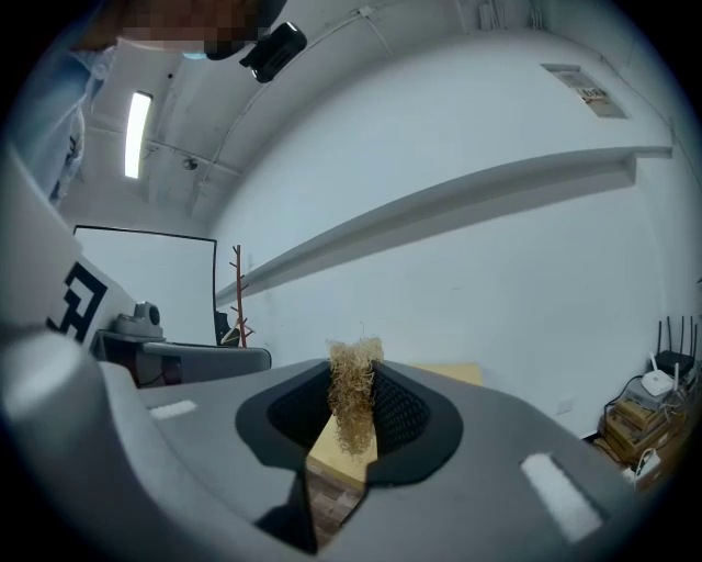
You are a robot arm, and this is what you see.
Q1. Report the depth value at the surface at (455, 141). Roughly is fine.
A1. 0.50 meters

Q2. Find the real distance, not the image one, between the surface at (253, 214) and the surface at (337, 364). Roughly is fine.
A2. 1.70 meters

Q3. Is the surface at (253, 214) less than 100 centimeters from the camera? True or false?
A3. false

